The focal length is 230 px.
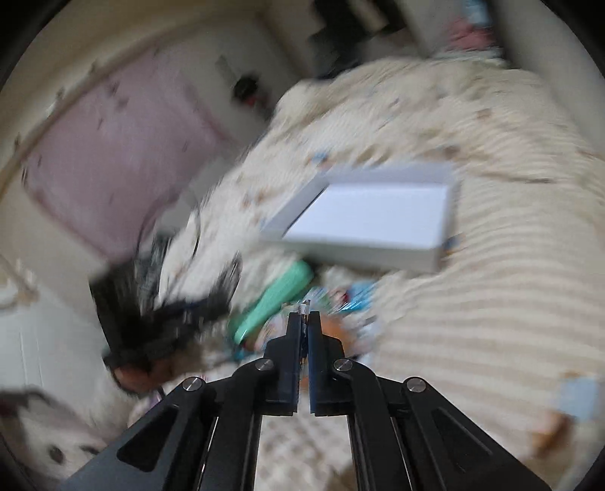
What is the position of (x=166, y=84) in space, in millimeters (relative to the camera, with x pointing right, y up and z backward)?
(-1056, 1328, -1168)

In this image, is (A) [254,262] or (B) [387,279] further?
(A) [254,262]

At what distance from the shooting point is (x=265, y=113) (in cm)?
187.6

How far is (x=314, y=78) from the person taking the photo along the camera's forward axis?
234.3 cm

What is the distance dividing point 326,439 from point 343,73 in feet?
4.843

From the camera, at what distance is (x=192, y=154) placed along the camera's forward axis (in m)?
1.512

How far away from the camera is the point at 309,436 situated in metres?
0.146

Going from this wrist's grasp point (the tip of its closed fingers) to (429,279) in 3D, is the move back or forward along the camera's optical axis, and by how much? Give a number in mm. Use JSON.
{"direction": "forward", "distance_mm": 79}

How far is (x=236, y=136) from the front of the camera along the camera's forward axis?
177.5 centimetres

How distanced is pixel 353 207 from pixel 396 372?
0.285 meters

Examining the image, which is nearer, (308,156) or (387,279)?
(387,279)

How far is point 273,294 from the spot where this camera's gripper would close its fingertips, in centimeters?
16.6

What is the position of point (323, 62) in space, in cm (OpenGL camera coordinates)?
(18.8, 197.1, -173.6)

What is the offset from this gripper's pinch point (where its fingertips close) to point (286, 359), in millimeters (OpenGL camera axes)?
(-8, -4, 42)

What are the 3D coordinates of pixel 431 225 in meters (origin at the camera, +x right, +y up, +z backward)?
(0.169, 0.044, -0.277)

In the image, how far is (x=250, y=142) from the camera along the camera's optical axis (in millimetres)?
1887

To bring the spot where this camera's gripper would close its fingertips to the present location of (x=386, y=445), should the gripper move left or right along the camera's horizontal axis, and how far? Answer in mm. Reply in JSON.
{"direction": "right", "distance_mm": 19}

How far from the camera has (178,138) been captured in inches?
54.68

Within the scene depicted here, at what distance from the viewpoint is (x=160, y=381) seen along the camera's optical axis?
0.752 feet

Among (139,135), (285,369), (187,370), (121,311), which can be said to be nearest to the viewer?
(285,369)

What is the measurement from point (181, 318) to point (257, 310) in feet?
0.313

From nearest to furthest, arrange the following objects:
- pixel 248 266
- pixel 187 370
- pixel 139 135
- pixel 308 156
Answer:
1. pixel 187 370
2. pixel 248 266
3. pixel 308 156
4. pixel 139 135

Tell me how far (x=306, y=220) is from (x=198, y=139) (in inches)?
64.06

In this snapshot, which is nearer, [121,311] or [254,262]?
[121,311]

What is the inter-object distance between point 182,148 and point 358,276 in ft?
5.658

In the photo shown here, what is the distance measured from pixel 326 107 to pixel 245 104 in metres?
1.278

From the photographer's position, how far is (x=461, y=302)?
0.148m
